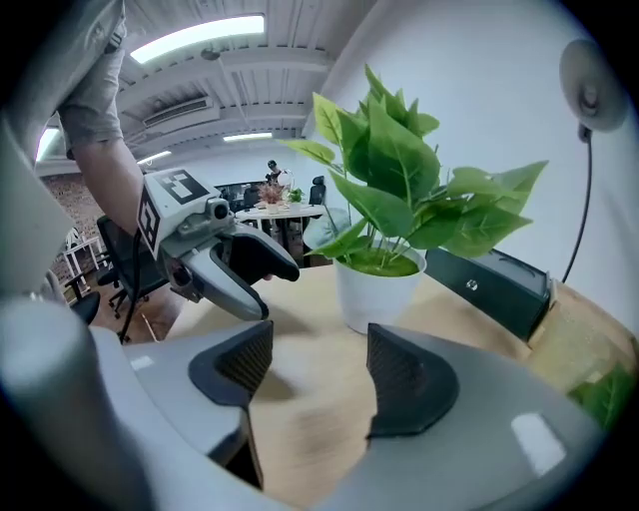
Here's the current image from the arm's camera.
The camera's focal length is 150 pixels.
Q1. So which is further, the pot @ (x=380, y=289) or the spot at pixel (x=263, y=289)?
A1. spot at pixel (x=263, y=289)

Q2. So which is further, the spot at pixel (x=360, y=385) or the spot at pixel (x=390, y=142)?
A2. spot at pixel (x=360, y=385)

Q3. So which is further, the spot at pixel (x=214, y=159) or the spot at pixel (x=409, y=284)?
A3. spot at pixel (x=214, y=159)

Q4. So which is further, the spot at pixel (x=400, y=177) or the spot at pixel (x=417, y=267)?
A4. spot at pixel (x=417, y=267)

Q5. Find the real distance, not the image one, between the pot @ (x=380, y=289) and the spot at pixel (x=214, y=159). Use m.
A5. 5.112

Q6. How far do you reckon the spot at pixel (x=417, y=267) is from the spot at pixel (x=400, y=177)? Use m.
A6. 0.097

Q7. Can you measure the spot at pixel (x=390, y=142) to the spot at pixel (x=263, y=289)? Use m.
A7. 0.279

